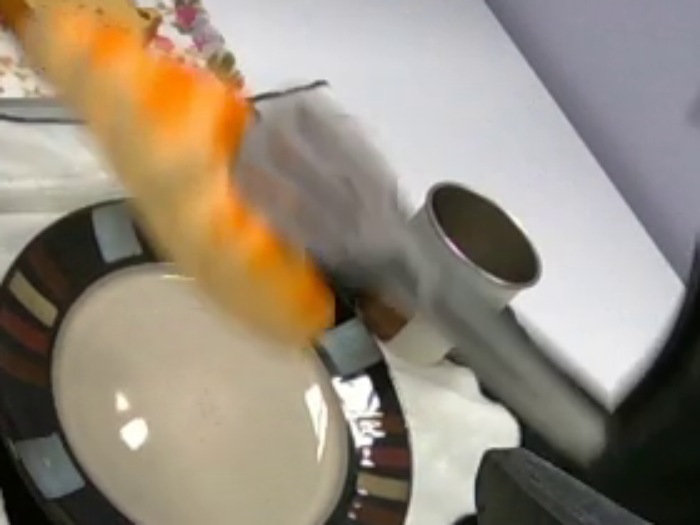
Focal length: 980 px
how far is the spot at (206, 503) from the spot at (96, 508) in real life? approx 2.3 inches
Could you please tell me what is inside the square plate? The plate is round, and looks empty.
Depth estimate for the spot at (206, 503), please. Roughly 16.8 inches from the viewpoint.
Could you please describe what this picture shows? A blurry grey utensil holds a long orange and tan item above a patterned plate, with a metal cup beside it on a white surface.
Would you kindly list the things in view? Plate, metal cup, grey utensil, orange and tan item, white cloth, floral-patterned item
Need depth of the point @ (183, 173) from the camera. It's roughly 13.1 inches from the lens.
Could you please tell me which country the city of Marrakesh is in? Marrakesh is in Morocco.
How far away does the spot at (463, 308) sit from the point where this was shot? Roughly 13.2 inches from the viewpoint.
